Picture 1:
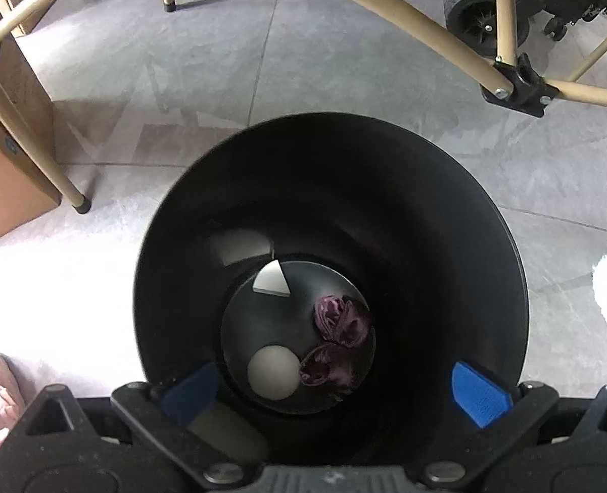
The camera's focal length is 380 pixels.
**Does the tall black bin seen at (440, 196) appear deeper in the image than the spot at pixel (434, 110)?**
No

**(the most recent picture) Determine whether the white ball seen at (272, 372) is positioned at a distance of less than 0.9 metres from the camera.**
Yes

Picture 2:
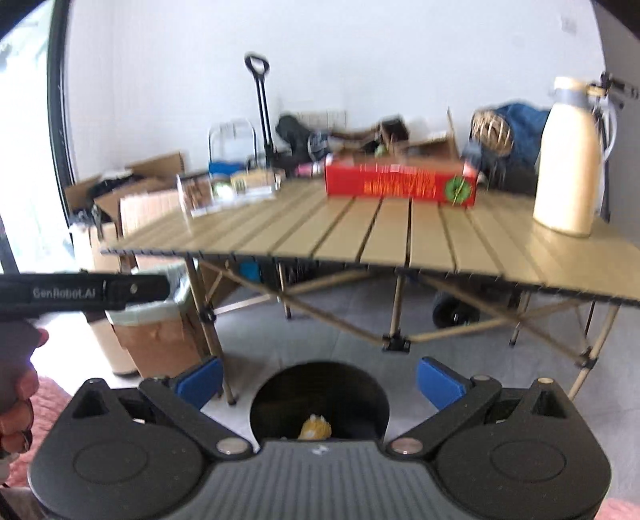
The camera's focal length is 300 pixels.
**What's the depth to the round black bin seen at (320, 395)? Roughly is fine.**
~0.56 metres

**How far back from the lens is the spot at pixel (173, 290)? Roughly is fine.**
~0.80 metres

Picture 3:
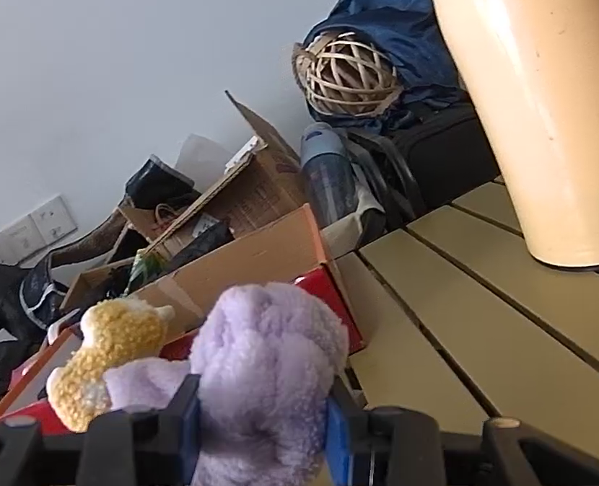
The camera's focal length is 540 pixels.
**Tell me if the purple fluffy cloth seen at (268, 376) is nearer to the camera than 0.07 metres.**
No

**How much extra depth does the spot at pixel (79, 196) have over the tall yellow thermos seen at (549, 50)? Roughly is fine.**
~0.85 metres

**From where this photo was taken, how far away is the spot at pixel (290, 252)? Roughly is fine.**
~0.60 metres

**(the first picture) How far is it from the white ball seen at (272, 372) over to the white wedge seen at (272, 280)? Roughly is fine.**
~0.11 metres

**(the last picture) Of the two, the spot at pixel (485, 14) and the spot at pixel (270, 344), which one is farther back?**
The spot at pixel (485, 14)

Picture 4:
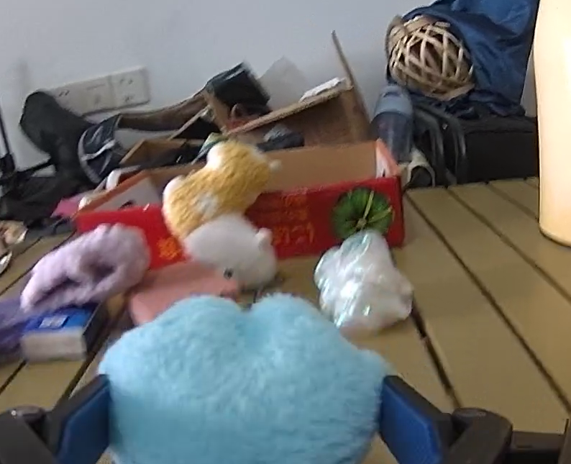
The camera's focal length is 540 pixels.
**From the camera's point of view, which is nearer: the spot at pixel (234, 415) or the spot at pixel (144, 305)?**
The spot at pixel (234, 415)

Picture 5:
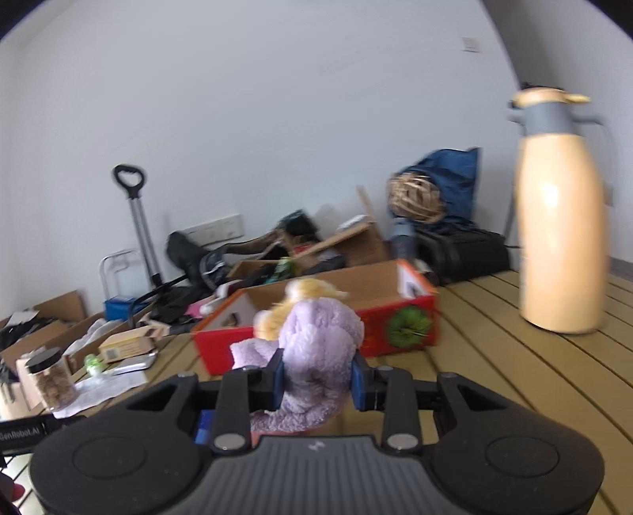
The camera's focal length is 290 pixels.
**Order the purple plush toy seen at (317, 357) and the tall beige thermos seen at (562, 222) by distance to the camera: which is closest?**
The purple plush toy

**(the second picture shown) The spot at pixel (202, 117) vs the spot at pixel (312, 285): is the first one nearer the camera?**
No

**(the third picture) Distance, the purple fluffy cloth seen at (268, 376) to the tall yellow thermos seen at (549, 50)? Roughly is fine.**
~0.27 metres

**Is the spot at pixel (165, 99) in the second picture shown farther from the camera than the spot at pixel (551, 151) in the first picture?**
Yes

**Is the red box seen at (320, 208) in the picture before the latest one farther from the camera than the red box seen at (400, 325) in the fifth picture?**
Yes

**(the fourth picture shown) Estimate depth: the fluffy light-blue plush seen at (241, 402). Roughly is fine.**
~0.12 metres

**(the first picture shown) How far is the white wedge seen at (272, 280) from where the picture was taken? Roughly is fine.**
~0.44 metres

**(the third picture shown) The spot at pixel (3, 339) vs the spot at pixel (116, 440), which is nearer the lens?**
The spot at pixel (116, 440)

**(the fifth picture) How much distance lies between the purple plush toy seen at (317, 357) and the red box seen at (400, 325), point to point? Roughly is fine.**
~0.25 metres

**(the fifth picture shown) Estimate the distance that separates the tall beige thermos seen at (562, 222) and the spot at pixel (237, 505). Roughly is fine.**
~0.39 metres

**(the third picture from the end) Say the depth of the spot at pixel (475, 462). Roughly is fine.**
~0.09 metres

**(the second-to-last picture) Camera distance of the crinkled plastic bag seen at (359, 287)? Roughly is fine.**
~0.35 metres

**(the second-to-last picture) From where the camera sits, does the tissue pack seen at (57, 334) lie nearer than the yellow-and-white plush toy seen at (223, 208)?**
Yes

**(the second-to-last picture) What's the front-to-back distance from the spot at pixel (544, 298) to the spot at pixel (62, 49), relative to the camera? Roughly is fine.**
~0.86 metres

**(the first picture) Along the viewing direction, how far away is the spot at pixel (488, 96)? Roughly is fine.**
~0.21 metres

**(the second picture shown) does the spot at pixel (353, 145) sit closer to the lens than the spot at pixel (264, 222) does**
No

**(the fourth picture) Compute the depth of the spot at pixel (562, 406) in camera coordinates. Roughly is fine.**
~0.24 metres

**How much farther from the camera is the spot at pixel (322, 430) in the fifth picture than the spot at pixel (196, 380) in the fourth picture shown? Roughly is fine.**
0.14 metres

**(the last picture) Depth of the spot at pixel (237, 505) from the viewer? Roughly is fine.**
~0.04 metres

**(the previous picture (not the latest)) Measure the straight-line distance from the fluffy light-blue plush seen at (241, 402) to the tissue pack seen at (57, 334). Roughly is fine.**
~0.30 metres

